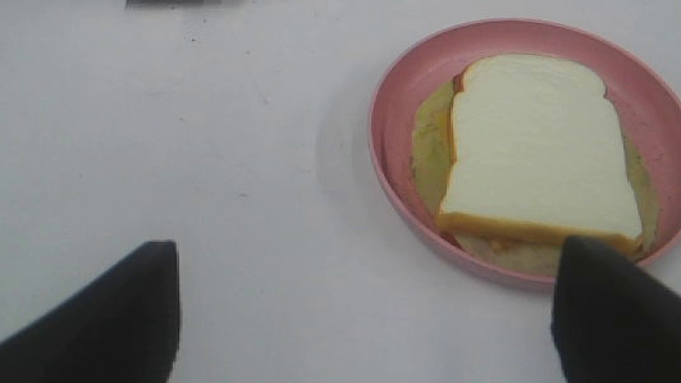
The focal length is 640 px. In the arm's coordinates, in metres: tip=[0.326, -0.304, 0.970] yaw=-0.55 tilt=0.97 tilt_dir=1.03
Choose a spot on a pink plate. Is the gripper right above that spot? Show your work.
Pink plate: at (401, 86)
Where the gripper would land: below the image
Gap right in the image ~ 0.028 m
Gap up in the image ~ 0.231 m
Image right, in the arm's axes = (cos(yaw), sin(yaw)) = (cos(-0.55), sin(-0.55)) = (0.853, -0.523)
Image up, in the arm's axes = (-sin(yaw), cos(yaw)) = (0.523, 0.853)
Move = gap right * image right + gap up * image up = 0.028 * (0.853, -0.523) + 0.231 * (0.523, 0.853) = (0.145, 0.182) m
New position = tip + move = (0.326, -0.304) + (0.145, 0.182) = (0.471, -0.122) m
Length of the move = sqrt(0.145**2 + 0.182**2) = 0.233 m
Lined up (within 0.02 m)? 0.233 >= 0.02, so no
